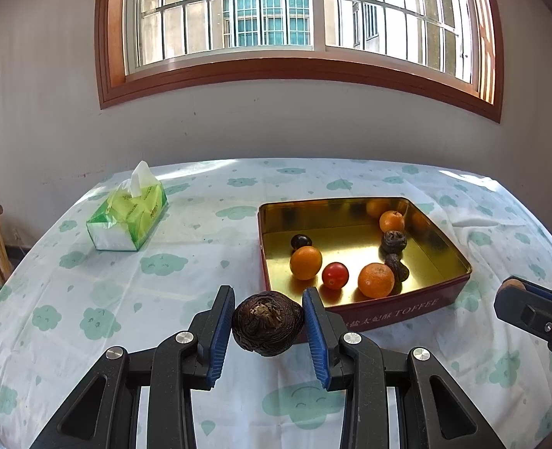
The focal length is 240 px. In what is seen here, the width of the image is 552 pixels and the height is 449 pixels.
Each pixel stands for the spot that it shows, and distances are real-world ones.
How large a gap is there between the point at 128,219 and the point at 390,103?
753 millimetres

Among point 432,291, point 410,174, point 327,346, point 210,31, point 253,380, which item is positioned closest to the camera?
point 327,346

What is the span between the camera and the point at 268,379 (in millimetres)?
170

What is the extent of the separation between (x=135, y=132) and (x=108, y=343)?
2.380 ft

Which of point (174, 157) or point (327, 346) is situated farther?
point (174, 157)

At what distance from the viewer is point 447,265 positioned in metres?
0.249

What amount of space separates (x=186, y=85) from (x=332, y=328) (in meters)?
0.742

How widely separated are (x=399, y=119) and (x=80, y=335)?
902 mm

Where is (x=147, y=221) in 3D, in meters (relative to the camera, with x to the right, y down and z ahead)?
(-0.197, -0.006, 0.327)

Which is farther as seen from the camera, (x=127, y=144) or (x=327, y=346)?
(x=127, y=144)

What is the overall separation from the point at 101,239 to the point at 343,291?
35.3 cm

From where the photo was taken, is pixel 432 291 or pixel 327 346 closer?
pixel 327 346

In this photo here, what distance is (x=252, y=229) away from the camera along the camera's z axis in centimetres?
35.3

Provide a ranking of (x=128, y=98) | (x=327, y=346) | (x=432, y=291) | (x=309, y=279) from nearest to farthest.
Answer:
(x=327, y=346) → (x=432, y=291) → (x=309, y=279) → (x=128, y=98)

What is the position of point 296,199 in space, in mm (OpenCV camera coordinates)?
(37, -46, 431)

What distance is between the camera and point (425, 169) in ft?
1.941

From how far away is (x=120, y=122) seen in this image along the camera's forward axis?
0.642 metres

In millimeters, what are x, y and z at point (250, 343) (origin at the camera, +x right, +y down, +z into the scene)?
(-12, 56, 101)

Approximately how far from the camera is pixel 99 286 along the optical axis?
245mm

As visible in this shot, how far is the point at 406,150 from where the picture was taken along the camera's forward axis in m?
0.692

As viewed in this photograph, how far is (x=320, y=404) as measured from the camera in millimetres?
149

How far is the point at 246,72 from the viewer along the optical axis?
57.8cm

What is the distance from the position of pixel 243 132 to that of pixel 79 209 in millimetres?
514
